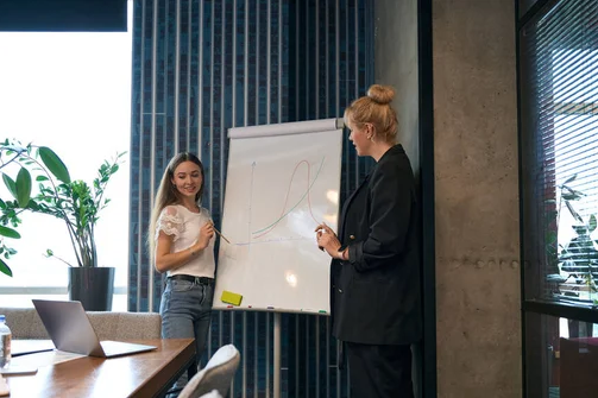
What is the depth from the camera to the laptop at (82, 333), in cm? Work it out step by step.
Edge pixels: (46, 331), (155, 347)
Real size across the view ≈ 29.2 cm
Size in the image = √((155 - 46)² + (347 - 331)²) = 110 px
Focal length ≈ 590 px
Distance = focal length · real size / size in the image = 590 · 29.2 / 110 = 156.6 cm
